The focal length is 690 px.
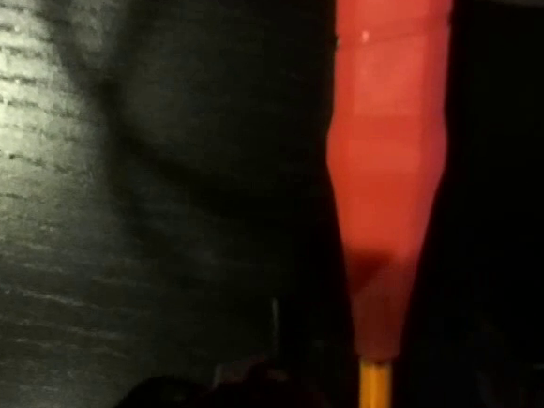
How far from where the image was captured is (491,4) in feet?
0.55

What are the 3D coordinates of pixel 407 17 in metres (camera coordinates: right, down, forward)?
(0.027, -0.037, 0.141)

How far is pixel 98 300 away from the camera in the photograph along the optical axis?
190 mm

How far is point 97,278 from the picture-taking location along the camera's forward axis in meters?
0.19

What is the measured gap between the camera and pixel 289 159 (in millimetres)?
178

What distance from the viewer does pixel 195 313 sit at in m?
0.19

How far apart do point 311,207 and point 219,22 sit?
52mm

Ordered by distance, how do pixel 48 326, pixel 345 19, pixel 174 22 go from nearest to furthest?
pixel 345 19, pixel 174 22, pixel 48 326

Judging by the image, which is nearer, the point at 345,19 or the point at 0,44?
the point at 345,19

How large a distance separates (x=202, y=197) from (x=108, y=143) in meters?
0.03

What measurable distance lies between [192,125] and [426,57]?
0.06 meters

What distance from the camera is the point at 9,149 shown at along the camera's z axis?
18.0 centimetres

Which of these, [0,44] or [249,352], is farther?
[249,352]

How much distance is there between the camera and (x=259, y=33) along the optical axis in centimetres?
17.0

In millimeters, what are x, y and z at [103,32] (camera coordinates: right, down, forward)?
(-41, -42, 171)

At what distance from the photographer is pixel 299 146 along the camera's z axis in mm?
177

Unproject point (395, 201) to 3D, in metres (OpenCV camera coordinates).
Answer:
(0.027, 0.000, 0.150)

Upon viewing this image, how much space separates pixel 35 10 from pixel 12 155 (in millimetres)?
37

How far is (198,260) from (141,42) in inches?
2.28

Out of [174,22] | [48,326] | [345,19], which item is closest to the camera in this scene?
[345,19]

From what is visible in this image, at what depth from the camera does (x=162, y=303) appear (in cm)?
19.0

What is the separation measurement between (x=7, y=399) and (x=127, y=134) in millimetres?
89
